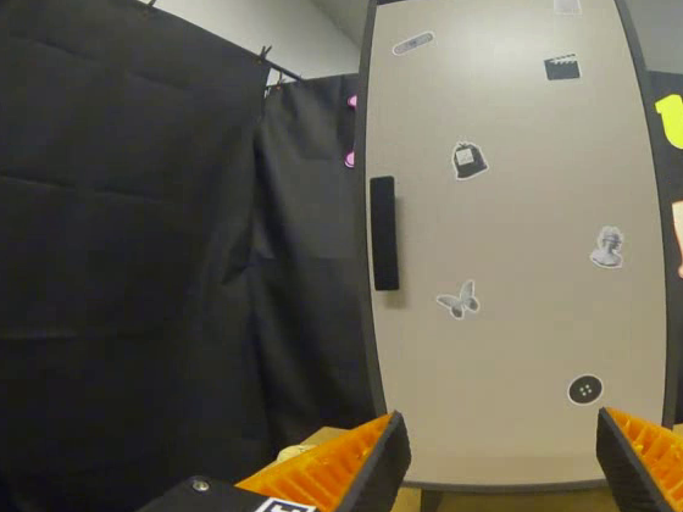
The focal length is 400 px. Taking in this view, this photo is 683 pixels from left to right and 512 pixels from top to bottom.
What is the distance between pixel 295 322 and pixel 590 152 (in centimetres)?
116.5

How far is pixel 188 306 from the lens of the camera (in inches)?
49.14

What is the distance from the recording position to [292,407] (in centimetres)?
130.5

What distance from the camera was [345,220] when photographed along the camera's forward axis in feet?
4.58

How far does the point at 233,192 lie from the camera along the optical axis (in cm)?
146.2

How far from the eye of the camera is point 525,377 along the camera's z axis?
0.41 metres

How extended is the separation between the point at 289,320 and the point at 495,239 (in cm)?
106.4

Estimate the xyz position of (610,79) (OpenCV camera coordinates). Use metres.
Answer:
(0.297, -0.251, 0.353)

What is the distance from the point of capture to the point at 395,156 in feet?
1.57

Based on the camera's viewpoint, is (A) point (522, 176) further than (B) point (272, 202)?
No

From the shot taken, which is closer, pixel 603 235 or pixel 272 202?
pixel 603 235

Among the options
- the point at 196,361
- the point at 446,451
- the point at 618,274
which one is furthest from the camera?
the point at 196,361

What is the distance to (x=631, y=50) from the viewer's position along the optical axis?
1.105ft

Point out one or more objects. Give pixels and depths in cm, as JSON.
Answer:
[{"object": "closed cabinet", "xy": [514, 233], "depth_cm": 41.2}]

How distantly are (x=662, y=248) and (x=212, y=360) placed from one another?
1.30 metres

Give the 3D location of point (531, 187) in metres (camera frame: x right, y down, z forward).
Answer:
(0.207, -0.090, 0.402)

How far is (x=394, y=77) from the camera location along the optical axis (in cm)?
48.5

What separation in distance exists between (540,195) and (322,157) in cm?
118.1
